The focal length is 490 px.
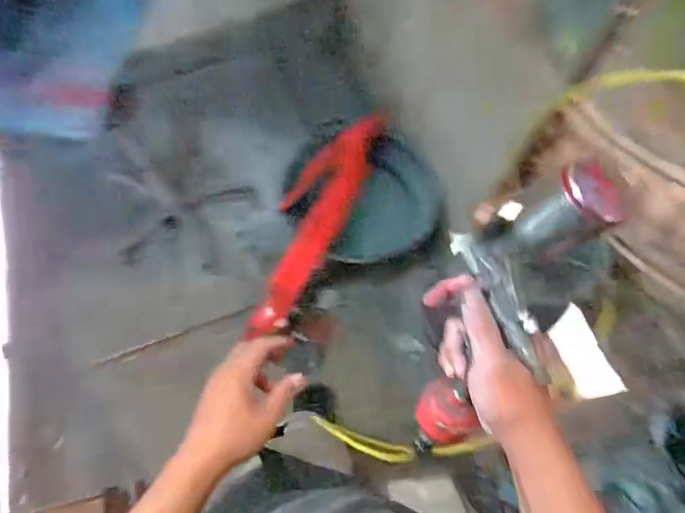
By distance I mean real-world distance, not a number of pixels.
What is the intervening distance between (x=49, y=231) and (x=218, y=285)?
0.644 metres

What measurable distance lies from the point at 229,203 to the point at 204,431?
54.84 inches

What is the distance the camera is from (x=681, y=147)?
852 millimetres

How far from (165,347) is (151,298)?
0.202m

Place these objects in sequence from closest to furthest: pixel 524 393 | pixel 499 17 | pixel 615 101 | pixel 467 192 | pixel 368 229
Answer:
pixel 524 393
pixel 615 101
pixel 499 17
pixel 467 192
pixel 368 229

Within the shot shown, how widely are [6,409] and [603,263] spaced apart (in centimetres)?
171.7

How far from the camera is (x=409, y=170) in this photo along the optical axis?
4.901 ft

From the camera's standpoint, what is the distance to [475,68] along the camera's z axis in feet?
3.952

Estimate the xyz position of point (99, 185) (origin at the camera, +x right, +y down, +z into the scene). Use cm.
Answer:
(-87.8, -25.8, 171.9)

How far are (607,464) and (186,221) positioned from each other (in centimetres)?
146.9

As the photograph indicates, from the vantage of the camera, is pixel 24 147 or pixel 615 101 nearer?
pixel 615 101

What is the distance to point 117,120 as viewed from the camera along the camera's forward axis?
1586 mm

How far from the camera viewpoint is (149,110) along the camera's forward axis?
1602mm

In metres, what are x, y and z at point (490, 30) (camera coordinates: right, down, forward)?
(0.325, -0.504, 1.118)

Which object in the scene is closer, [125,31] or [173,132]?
[125,31]

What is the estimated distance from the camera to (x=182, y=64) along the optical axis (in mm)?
1562

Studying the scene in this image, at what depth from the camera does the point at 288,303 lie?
159.7 centimetres

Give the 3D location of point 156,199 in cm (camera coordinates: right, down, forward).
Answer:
(-66.7, -20.4, 171.2)

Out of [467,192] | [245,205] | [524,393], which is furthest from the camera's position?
[245,205]

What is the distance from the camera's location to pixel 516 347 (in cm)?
38.0

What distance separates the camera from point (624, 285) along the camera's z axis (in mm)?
1077

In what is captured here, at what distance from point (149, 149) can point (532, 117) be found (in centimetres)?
119.8

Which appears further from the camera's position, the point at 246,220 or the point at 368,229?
the point at 246,220
